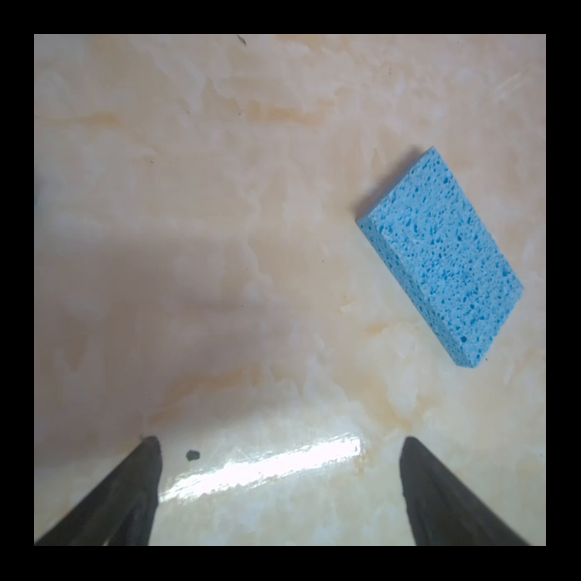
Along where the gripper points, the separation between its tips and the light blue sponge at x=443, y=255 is 4.5 inches.
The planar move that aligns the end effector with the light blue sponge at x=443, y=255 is 4.3 inches to the right and 0.9 inches up.
